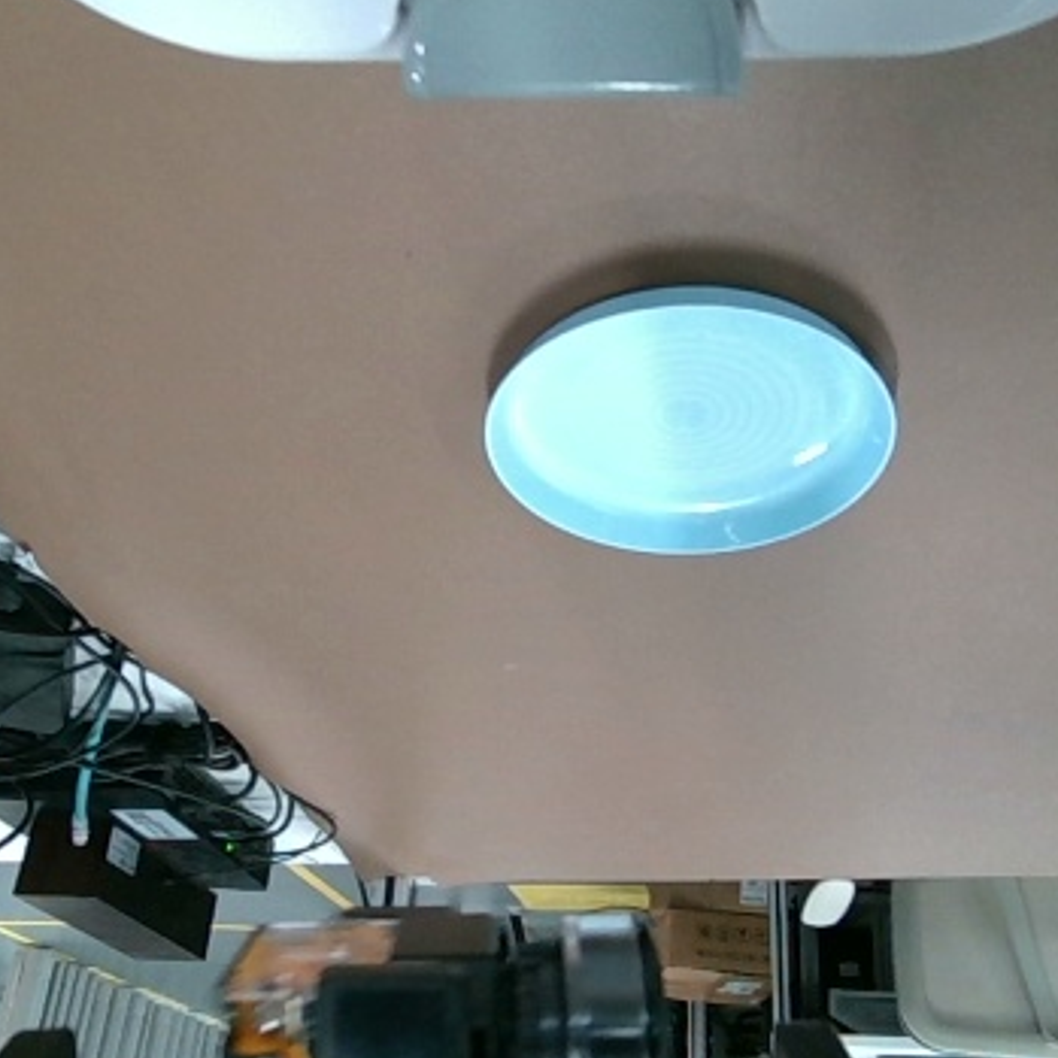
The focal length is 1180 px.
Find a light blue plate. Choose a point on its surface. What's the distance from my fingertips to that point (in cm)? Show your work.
Where the fingertips would meet: pixel (426, 1044), depth ≈ 16.4 cm
Light blue plate: pixel (683, 422), depth ≈ 55.7 cm
Forward = object depth - fingertip depth = 55.7 - 16.4 = 39.3 cm
Right of the fingertips ≈ 9.6 cm
Down from the fingertips ≈ -15.2 cm
Distance = √(forward² + right² + down²) = √(39.3² + 9.6² + (-15.2)²) = 43.2 cm
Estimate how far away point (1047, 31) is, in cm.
37.5
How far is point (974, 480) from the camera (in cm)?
58.4
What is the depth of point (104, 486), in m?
0.65
